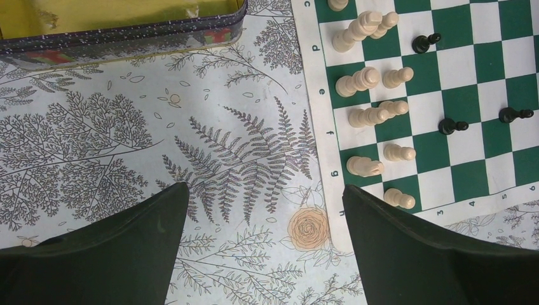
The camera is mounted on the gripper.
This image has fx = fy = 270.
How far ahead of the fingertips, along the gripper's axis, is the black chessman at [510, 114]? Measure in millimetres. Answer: 119 millimetres
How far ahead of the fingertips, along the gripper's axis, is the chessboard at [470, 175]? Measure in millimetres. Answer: 76 millimetres
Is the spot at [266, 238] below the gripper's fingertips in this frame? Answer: yes
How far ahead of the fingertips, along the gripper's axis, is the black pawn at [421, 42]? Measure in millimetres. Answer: 152 millimetres
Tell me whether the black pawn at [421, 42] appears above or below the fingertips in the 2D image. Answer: above
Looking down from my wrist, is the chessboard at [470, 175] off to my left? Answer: no
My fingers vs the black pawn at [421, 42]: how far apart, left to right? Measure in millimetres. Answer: right by 137 millimetres
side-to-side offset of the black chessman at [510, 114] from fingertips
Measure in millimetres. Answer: right by 235 millimetres
